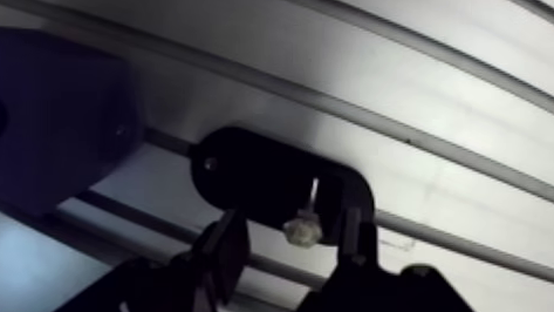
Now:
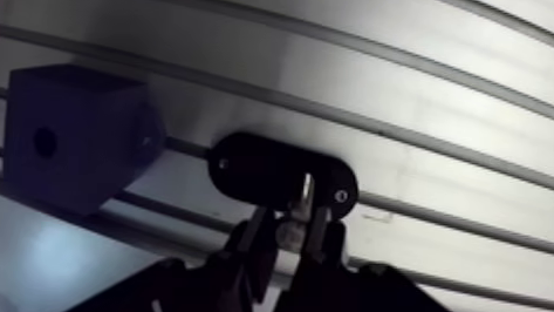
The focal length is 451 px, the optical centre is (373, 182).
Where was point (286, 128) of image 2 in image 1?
[292, 126]
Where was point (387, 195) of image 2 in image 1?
[409, 217]
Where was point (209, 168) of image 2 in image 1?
[191, 168]
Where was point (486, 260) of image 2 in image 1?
[515, 299]
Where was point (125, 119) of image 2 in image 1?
[97, 98]
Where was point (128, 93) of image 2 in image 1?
[103, 66]
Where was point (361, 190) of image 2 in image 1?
[378, 209]
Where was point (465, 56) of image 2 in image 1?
[513, 59]
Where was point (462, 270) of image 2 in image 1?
[487, 309]
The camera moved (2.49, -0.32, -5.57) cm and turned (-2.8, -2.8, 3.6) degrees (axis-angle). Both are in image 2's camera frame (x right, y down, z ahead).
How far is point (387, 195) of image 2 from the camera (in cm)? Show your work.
Same point in image 1: (409, 217)
Lens distortion: small
Without the rotation = (409, 217) rotated by (2.8, 2.8, -3.6) degrees = (433, 192)
Disparity in x = 433 - 387 = 46 px
Pixels from centre = 433 - 373 = 60 px
Depth = (focal length × move right - pixels from centre × move ahead) / disparity = (451 × 2.49 - 60 × (-5.57)) / 46 = (1122.99 - (-334.2)) / 46 = 1457.19 / 46 = 31.7 cm
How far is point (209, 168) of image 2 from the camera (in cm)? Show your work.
Same point in image 1: (191, 168)
Lens distortion: too large to triangulate
Estimated depth ≈ 29.2 cm
